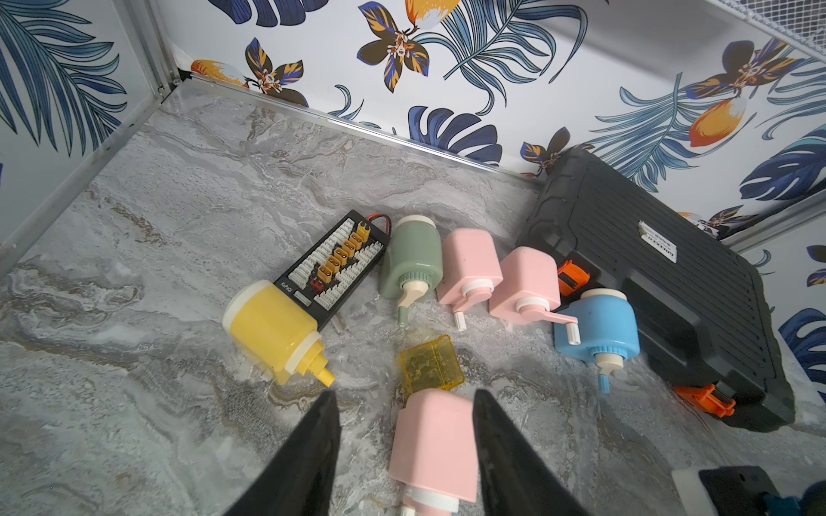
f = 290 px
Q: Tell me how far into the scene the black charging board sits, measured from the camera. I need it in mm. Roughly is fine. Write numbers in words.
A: Three hundred thirty-five millimetres.
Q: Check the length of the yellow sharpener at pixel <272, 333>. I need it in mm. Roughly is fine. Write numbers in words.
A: One hundred fourteen millimetres.
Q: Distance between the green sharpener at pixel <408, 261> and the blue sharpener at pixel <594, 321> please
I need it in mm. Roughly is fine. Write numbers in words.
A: Two hundred thirty millimetres.
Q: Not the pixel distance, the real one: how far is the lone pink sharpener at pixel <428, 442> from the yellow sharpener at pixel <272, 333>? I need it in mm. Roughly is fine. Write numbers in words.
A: One hundred forty-one millimetres.
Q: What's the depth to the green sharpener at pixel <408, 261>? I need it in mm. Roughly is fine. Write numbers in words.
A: Two hundred ninety millimetres.
